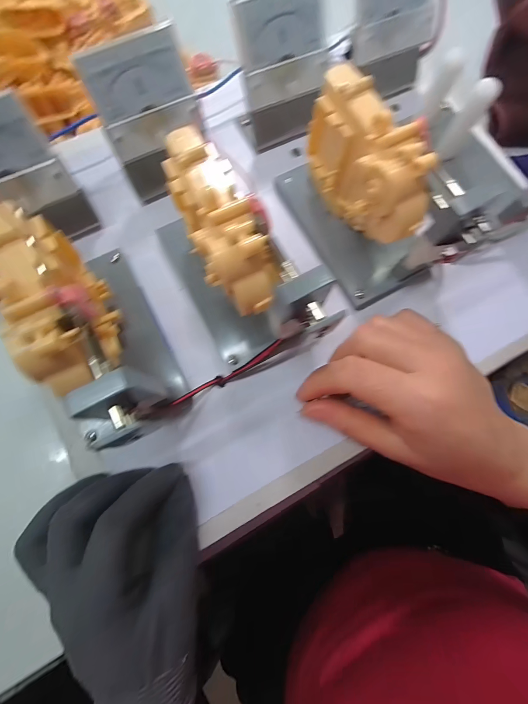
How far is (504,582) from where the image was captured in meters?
0.271

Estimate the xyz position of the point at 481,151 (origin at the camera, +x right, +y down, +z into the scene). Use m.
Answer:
(0.173, -0.159, 0.247)

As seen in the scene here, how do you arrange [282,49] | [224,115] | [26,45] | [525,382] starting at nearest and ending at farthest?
[282,49]
[224,115]
[26,45]
[525,382]

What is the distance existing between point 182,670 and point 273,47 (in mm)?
377

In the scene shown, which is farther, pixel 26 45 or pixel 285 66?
pixel 26 45

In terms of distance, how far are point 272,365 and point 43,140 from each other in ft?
0.646

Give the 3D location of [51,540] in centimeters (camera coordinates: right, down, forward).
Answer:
(-10.9, 9.6, 16.0)

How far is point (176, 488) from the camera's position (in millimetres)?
177

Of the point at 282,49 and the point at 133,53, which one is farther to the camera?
the point at 282,49

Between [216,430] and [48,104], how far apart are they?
33.1 cm

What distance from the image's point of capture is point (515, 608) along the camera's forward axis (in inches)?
9.52

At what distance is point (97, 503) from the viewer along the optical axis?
166 mm

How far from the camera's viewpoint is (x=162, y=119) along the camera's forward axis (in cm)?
20.7

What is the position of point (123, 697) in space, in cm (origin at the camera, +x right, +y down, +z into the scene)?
(-6.8, 16.7, 15.0)

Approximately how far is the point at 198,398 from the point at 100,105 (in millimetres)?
189

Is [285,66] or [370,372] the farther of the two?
[285,66]

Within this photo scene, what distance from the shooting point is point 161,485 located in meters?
0.174

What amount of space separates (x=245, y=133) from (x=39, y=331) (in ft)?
0.753

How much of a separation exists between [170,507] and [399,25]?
375mm

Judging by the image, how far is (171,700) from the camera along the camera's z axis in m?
0.158

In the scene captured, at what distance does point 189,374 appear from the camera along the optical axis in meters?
0.212

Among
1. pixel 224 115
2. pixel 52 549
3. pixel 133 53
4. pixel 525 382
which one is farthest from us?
pixel 525 382

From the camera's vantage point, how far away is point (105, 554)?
15.6 centimetres
